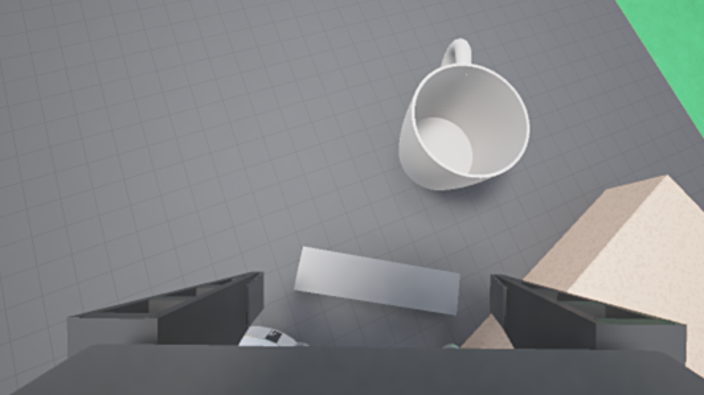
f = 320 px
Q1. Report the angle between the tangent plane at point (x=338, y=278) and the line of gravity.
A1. 90°

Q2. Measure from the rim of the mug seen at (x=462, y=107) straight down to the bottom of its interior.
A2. 0.062 metres

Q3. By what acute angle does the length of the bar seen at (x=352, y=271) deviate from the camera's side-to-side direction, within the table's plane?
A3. 10°

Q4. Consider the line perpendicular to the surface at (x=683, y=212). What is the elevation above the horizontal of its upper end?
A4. 90°

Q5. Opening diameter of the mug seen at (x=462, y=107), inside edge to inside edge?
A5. 0.068 metres

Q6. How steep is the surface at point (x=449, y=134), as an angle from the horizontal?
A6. 0°

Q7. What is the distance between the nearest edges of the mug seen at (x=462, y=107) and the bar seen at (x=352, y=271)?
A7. 0.053 metres

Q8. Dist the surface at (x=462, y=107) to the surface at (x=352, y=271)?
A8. 0.138 metres

